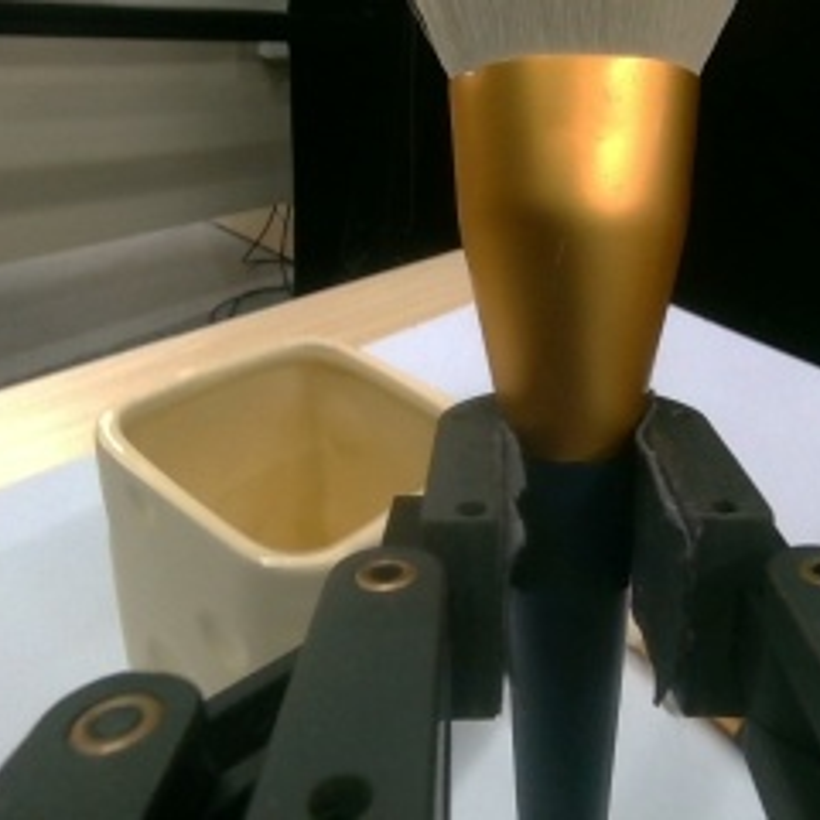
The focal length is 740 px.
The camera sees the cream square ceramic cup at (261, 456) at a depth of 0.230 metres.
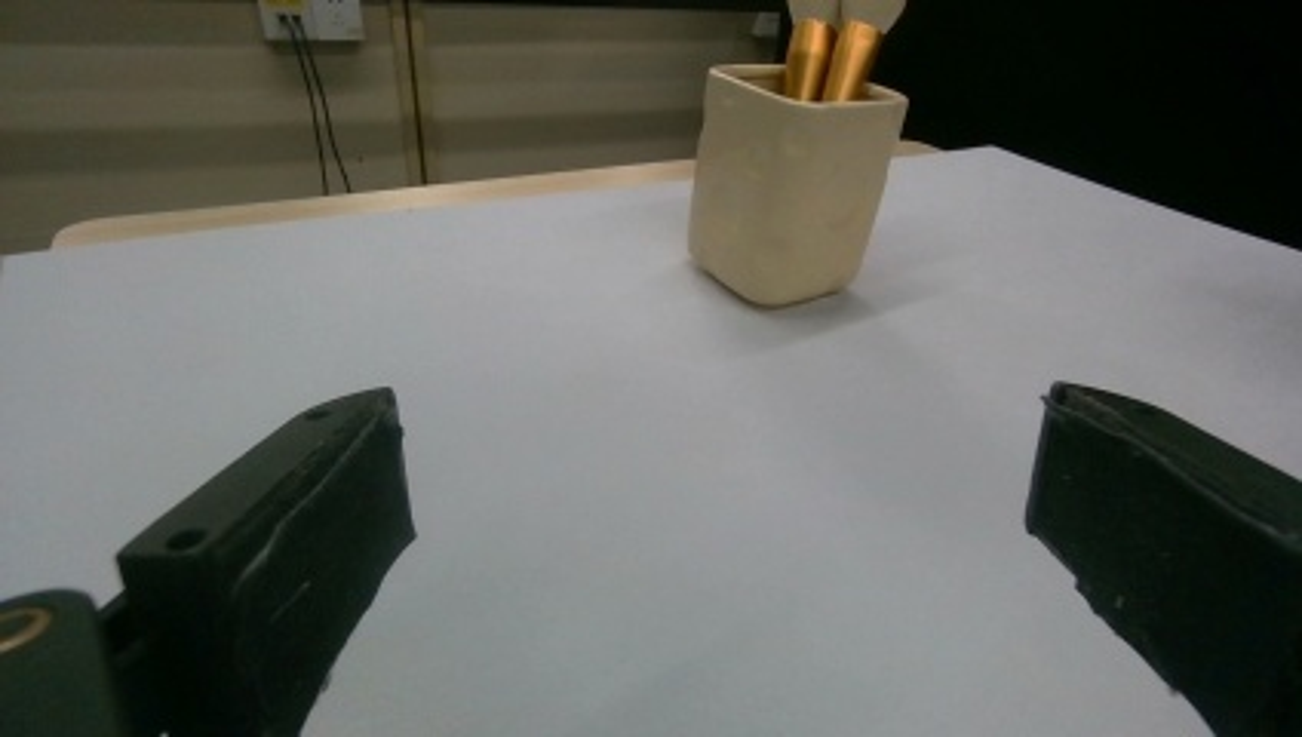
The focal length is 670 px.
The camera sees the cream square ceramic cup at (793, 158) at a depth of 0.308 metres.
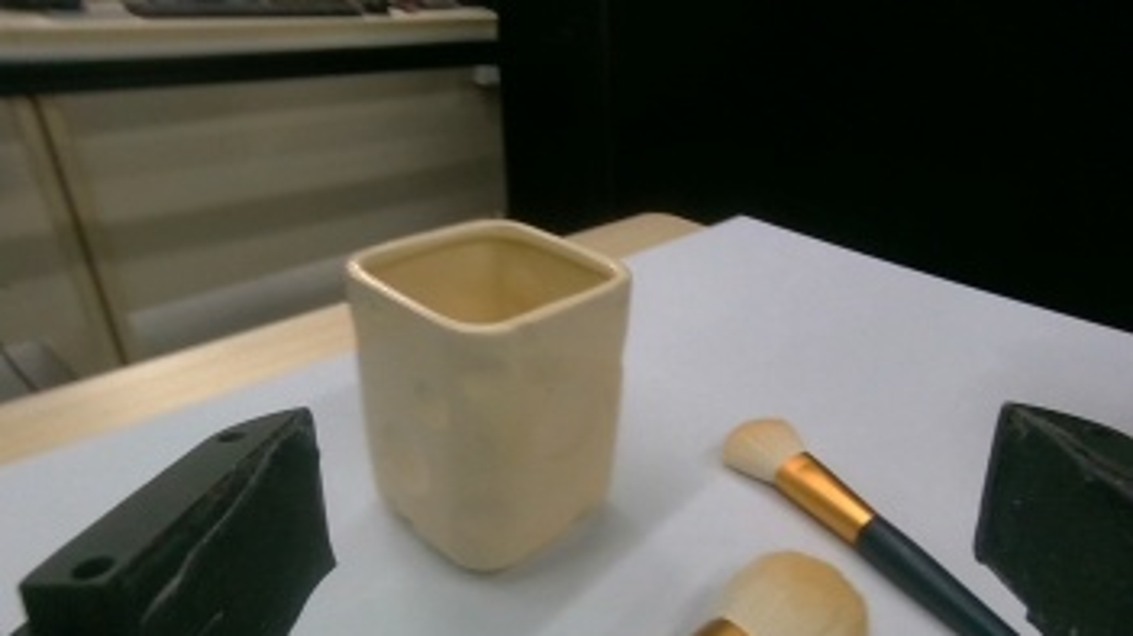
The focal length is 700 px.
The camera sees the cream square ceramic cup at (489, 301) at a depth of 0.298 metres.
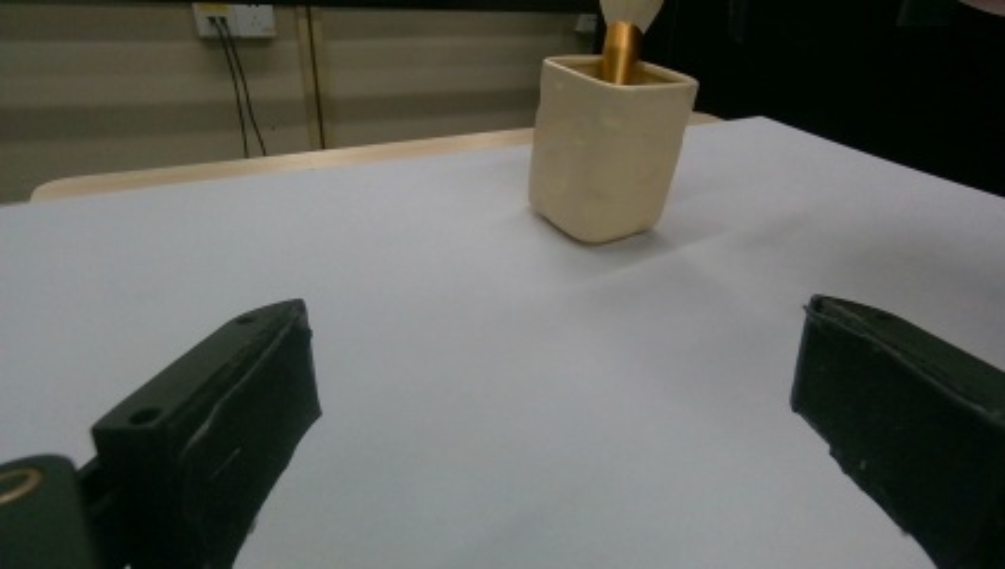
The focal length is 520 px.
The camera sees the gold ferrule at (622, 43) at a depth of 0.342 metres.
